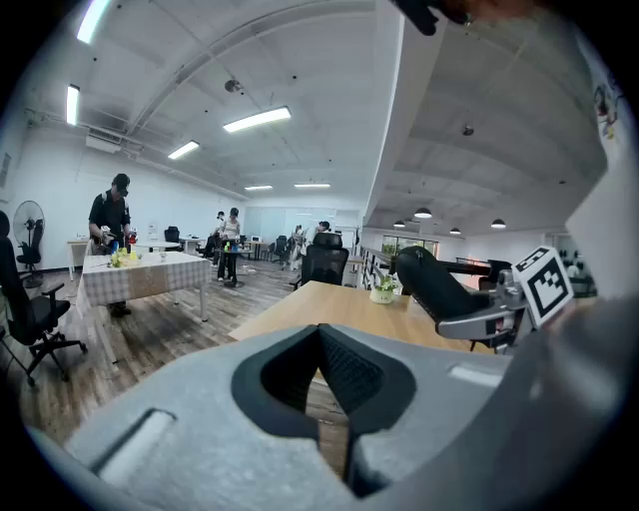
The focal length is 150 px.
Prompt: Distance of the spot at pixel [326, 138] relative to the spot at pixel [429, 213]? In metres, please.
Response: That's roughly 3.54 m.

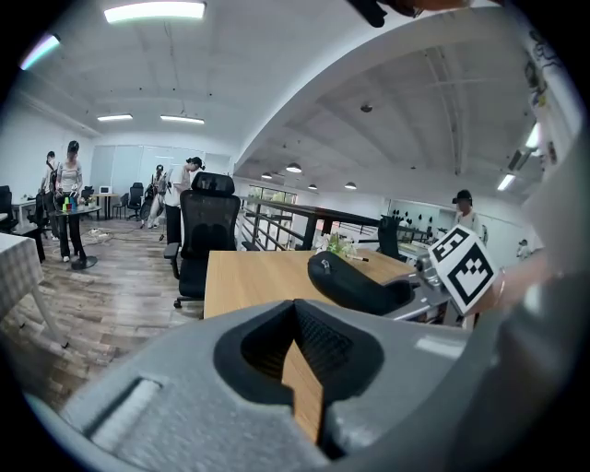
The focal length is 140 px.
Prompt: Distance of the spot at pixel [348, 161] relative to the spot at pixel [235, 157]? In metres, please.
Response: That's roughly 4.51 m.

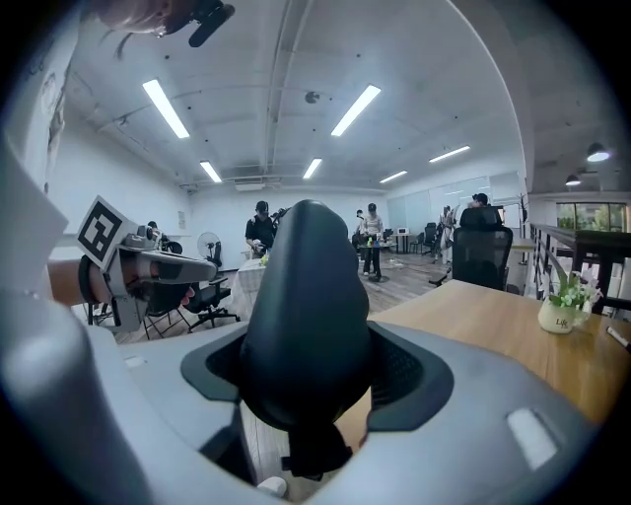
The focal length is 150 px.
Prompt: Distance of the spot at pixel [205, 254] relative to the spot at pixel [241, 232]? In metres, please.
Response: That's roughly 1.34 m.

